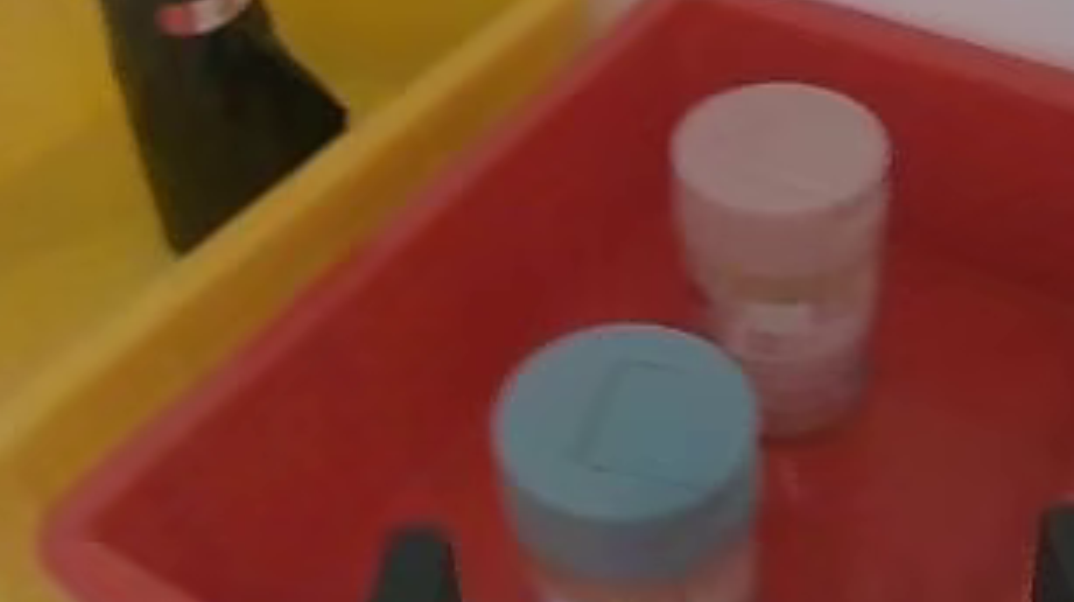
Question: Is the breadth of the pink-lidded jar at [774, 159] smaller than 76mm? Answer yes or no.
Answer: yes

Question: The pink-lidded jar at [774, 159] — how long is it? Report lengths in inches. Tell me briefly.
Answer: The longest measurement of the pink-lidded jar at [774, 159] is around 3.5in.

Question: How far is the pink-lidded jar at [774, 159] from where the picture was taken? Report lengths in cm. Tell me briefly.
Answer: The pink-lidded jar at [774, 159] has a depth from the camera of 31.5cm.

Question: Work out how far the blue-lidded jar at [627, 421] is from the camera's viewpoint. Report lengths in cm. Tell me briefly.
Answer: The blue-lidded jar at [627, 421] sits 25.6cm from the camera.

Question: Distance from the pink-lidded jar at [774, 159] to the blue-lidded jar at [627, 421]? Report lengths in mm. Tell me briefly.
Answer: distance from the blue-lidded jar at [627, 421] to the pink-lidded jar at [774, 159] is roughly 85mm

